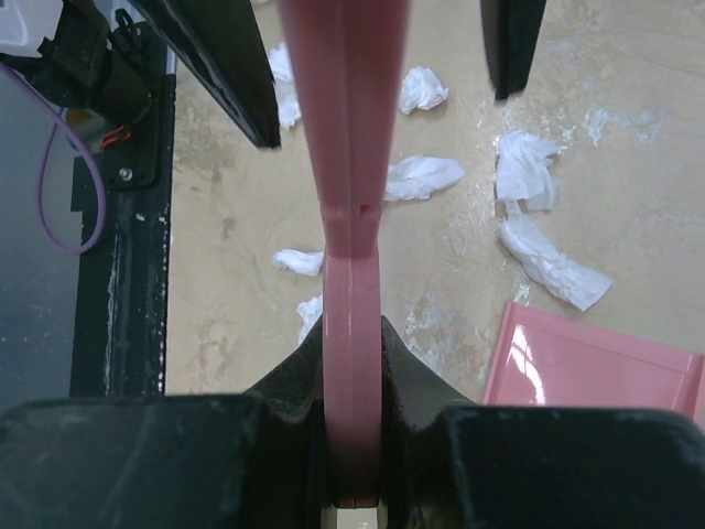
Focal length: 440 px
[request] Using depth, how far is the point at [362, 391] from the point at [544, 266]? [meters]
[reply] Estimated: 0.30 m.
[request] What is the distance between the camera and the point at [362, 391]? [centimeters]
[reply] Looks like 7 cm.
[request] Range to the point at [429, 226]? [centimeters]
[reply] The camera is 39 cm from the point at [429, 226].
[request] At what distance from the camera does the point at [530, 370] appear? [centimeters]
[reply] Around 35 cm.
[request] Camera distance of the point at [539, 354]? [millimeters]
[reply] About 347 mm from the camera.
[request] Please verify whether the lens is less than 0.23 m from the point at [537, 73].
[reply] No
